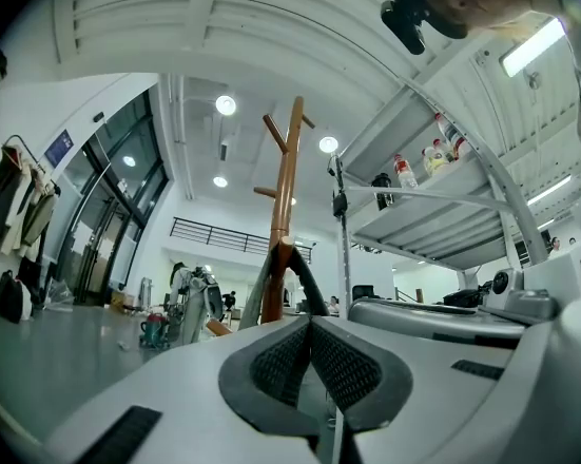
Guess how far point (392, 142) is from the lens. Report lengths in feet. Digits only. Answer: 2.2
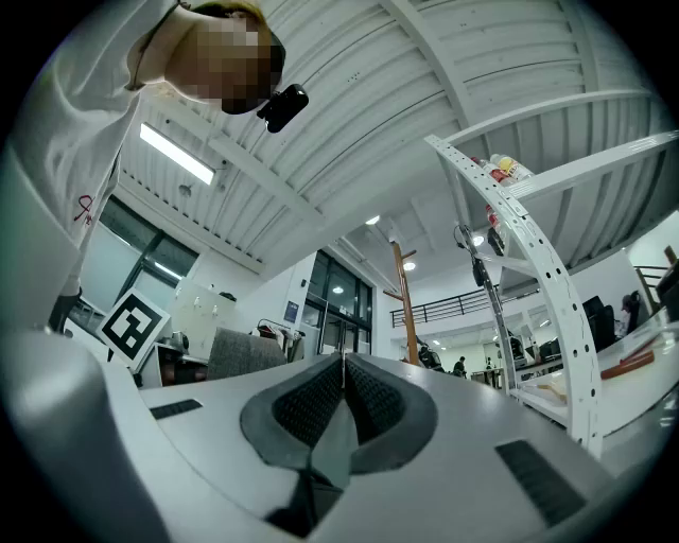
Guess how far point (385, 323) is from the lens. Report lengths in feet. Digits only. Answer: 20.7
